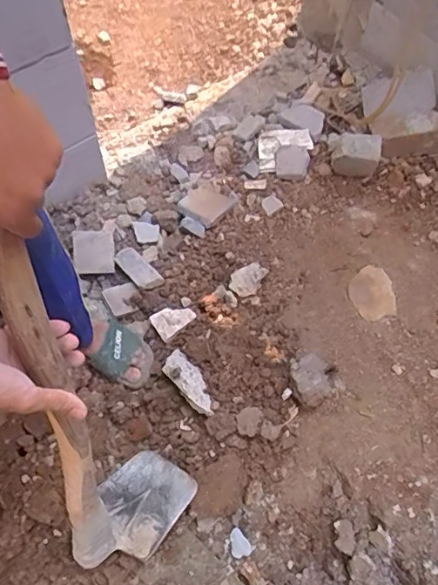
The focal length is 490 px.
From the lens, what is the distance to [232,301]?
1.140m

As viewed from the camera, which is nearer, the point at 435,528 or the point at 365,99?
the point at 435,528

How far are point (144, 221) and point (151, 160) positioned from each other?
0.250m

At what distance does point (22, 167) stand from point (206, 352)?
2.337ft

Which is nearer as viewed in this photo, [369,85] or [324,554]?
[324,554]

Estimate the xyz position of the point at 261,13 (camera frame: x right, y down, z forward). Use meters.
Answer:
(0.164, -0.978, 1.863)

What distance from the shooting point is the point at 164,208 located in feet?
4.285

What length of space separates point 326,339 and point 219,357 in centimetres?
23.6

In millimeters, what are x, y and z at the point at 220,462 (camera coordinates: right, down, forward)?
(4, 337, 934)

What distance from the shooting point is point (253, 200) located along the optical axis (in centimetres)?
135.4

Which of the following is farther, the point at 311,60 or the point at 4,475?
the point at 311,60

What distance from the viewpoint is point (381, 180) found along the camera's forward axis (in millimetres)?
1363

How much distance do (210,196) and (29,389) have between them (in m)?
0.951

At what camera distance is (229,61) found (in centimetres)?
173.2

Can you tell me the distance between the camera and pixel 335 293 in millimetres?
1111

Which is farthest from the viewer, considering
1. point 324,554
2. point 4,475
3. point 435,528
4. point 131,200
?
point 131,200

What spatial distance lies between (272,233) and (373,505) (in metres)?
0.724

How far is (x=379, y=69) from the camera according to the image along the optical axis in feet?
5.051

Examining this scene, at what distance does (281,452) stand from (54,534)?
44.9 cm

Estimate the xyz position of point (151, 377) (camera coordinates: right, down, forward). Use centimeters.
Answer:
(-14.5, 18.8, 107.3)

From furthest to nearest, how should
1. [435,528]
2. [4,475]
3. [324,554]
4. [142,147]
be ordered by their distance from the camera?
1. [142,147]
2. [4,475]
3. [324,554]
4. [435,528]

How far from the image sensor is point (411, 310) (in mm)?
1031

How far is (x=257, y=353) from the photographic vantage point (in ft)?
3.249
